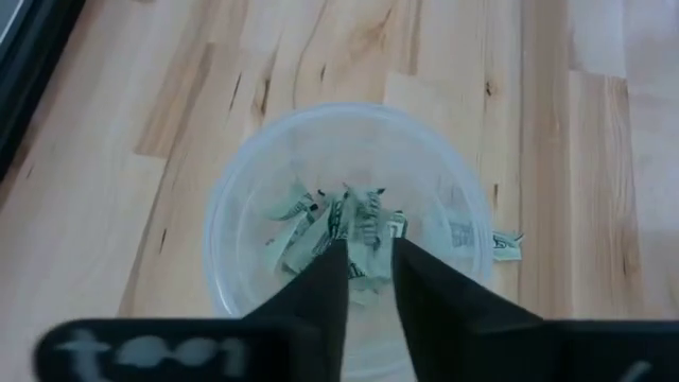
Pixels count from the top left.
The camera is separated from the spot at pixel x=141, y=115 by 22cm.
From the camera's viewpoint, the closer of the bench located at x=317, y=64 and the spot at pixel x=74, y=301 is the spot at pixel x=74, y=301.
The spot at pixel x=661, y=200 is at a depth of 22cm.
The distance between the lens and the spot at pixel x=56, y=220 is 20cm.
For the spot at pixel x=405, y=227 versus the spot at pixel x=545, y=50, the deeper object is the spot at pixel x=545, y=50.
